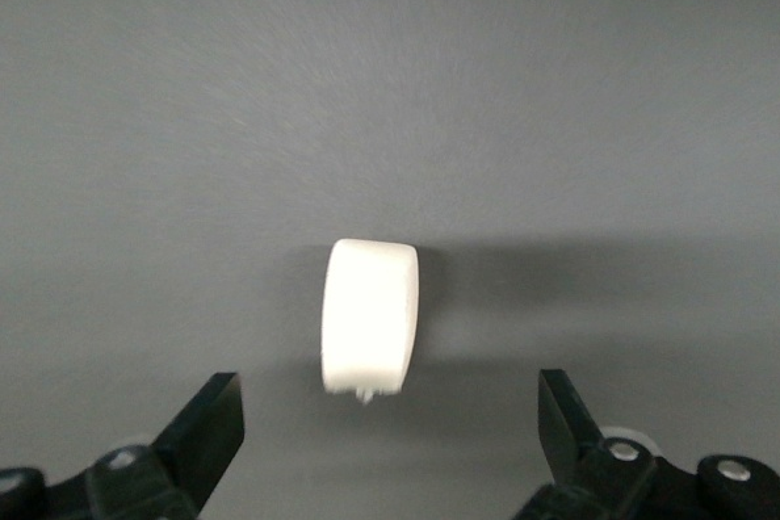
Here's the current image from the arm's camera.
### what correction lines the end effector up with the bun @ [372, 315]? horizontal and vertical
Give it in centimetres. Roughly is fine. Digits only. Count right and down as positive.
(-1, -2)

### What is the remaining forward travel for the fingers to reach the bun @ [372, 315], in centimetres? Roughly is fine. Digits only.
3

